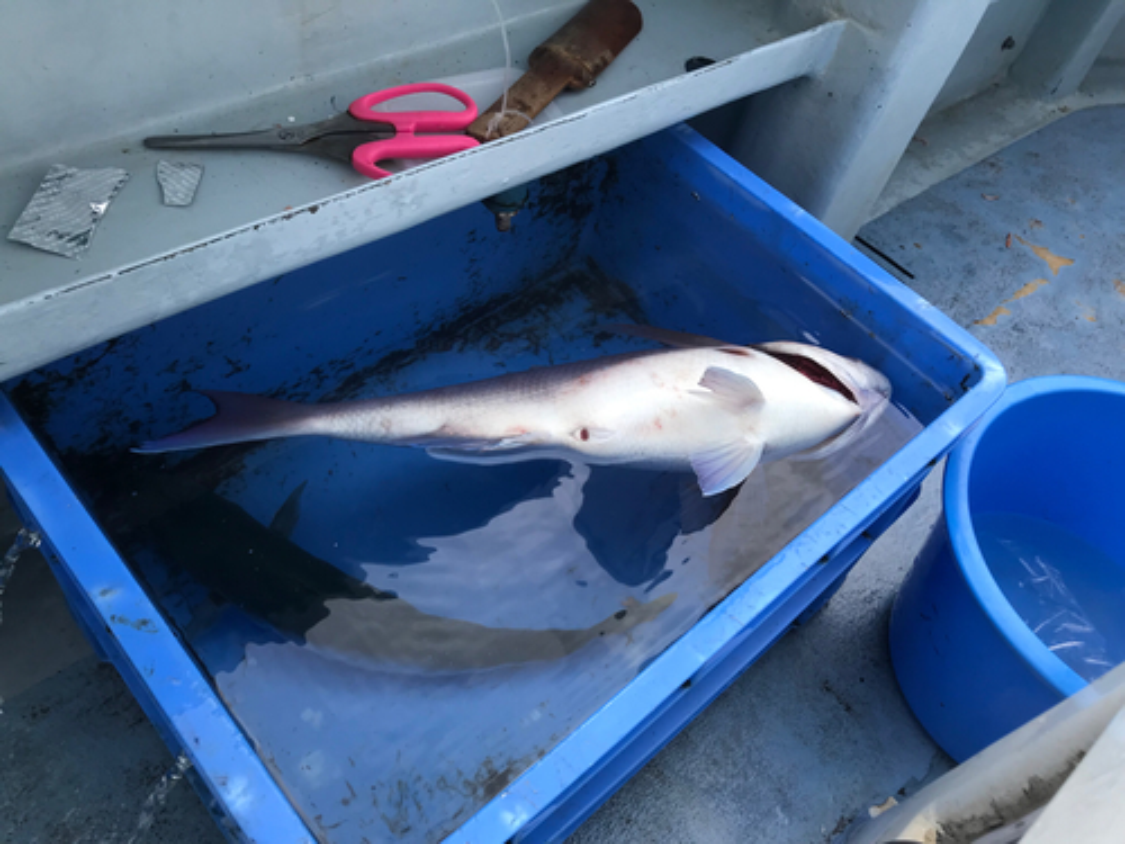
1. The dead fish at pixel (597, 408), the pink scissors: bigger?
the dead fish
2. How much distance separates the camera from the pink scissors, in centimetres?
approximately 52.9 cm
